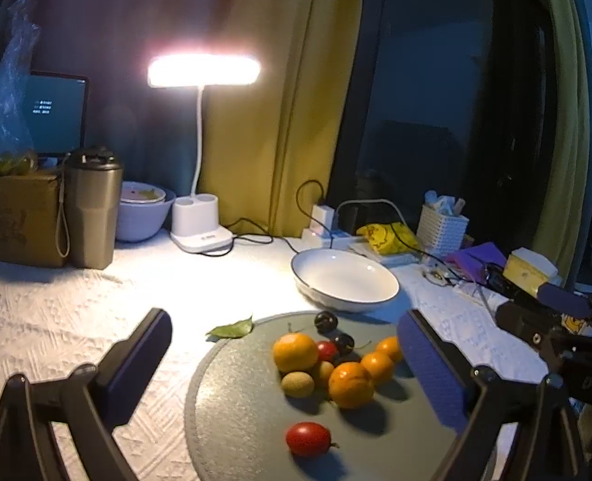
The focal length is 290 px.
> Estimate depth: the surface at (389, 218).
67.4 cm.
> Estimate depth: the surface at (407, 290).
48.0 cm.
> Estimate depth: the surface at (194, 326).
29.7 cm.
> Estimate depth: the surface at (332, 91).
48.5 cm.
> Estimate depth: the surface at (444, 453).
17.6 cm.
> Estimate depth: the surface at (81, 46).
31.6 cm.
